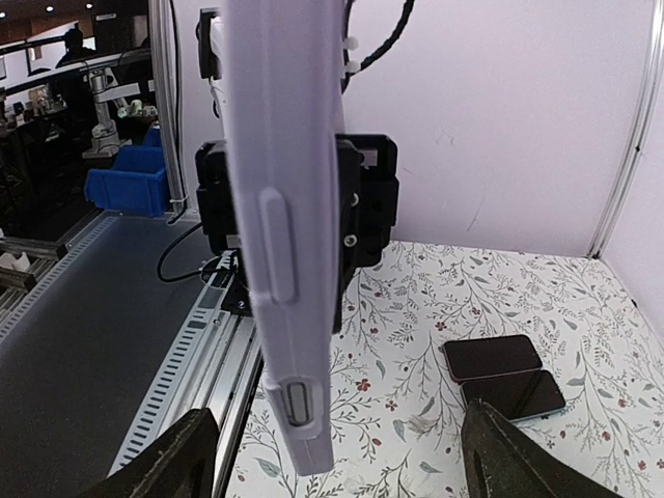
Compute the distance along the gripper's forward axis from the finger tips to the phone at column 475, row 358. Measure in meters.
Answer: 0.280 meters
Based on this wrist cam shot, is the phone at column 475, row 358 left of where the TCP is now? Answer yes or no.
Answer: No
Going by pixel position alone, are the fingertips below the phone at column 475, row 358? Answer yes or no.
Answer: Yes
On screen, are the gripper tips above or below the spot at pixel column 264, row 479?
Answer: Above
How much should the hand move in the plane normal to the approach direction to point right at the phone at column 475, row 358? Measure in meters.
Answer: 0.199 meters right, then 0.247 meters down
